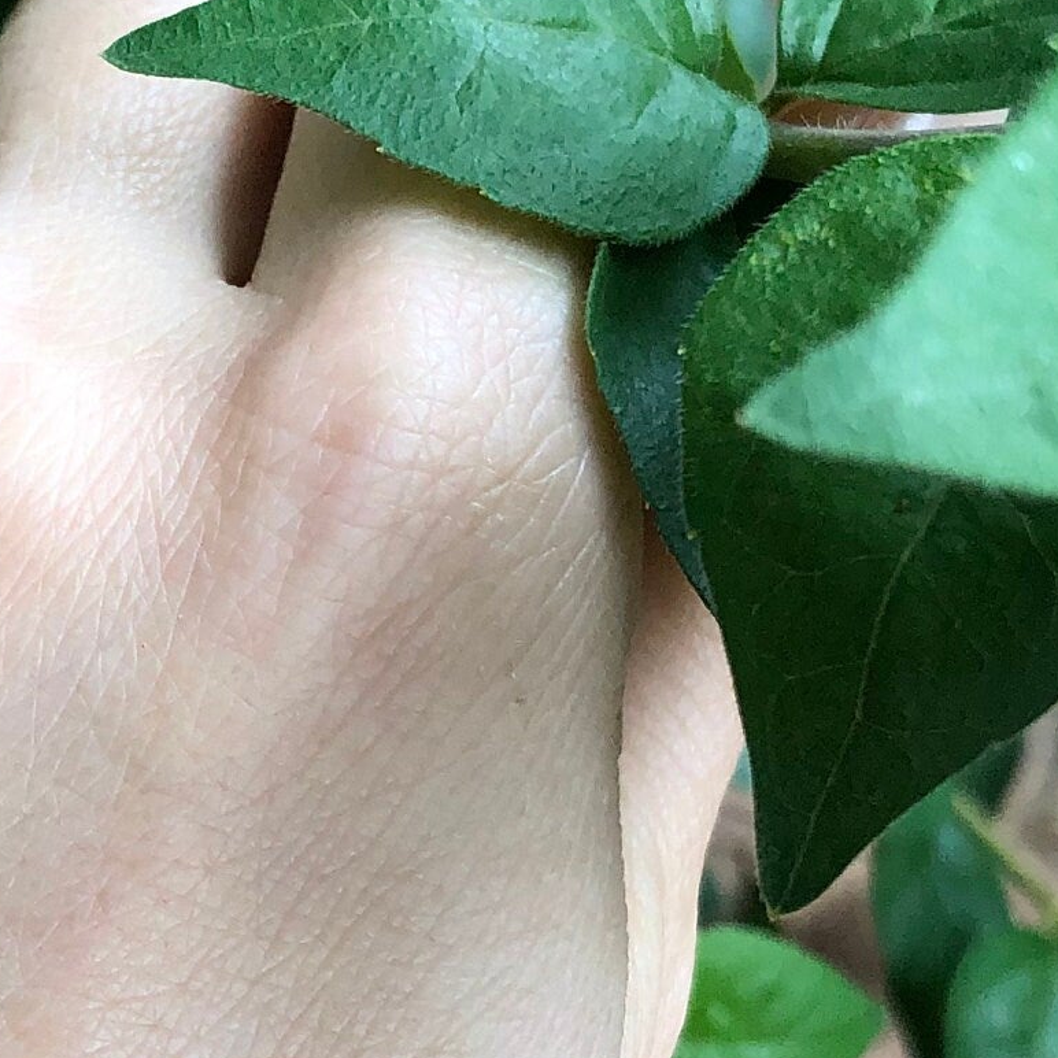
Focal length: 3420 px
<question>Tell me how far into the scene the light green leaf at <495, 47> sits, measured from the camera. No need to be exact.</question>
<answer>Around 16 cm.</answer>
